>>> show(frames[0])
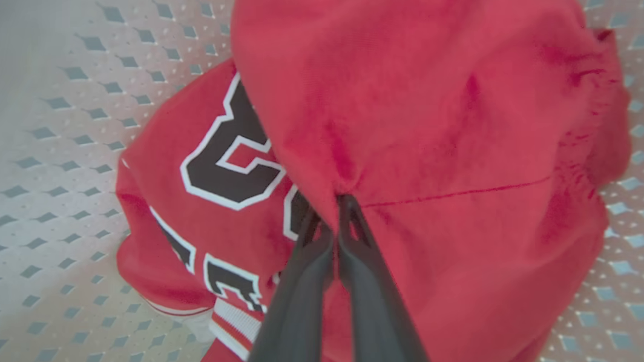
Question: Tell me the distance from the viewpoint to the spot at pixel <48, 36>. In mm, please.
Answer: Roughly 116 millimeters from the viewpoint.

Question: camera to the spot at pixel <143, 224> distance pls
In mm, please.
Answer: The spot at pixel <143, 224> sits about 183 millimeters away.

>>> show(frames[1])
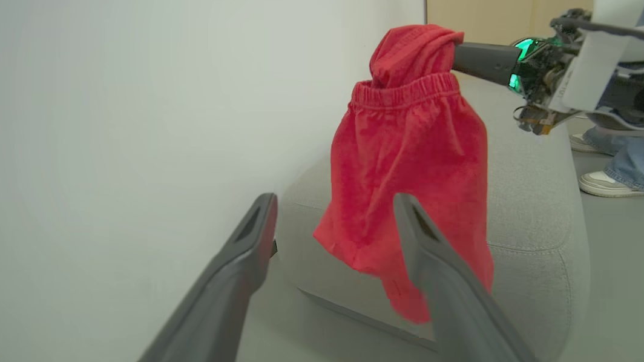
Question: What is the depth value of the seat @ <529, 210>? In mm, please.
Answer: Looks like 433 millimeters.

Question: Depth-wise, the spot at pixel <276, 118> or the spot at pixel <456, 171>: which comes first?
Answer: Should be the spot at pixel <456, 171>.

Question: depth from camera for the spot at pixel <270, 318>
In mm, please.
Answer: The depth is 808 millimeters.

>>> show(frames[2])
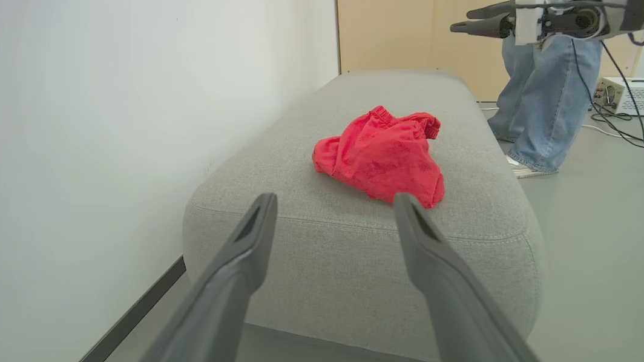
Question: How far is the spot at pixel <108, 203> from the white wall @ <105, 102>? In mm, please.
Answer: Roughly 208 millimeters in a straight line.

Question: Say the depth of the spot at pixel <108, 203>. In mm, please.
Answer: Roughly 635 millimeters from the viewpoint.

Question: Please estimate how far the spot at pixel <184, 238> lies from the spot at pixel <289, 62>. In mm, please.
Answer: I'd say 1002 millimeters.

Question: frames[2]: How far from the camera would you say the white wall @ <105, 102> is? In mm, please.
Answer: I'd estimate 611 millimeters.

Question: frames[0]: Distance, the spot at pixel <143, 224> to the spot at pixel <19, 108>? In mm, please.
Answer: Around 85 millimeters.

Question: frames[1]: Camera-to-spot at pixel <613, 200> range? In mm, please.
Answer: Maybe 939 millimeters.

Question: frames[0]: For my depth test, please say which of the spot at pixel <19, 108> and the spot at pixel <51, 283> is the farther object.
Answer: the spot at pixel <51, 283>

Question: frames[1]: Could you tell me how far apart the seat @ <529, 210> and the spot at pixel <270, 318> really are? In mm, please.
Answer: About 681 millimeters apart.

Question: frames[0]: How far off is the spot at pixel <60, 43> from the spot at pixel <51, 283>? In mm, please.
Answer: ~127 millimeters

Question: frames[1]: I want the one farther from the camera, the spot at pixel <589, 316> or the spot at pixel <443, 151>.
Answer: The spot at pixel <589, 316> is farther.

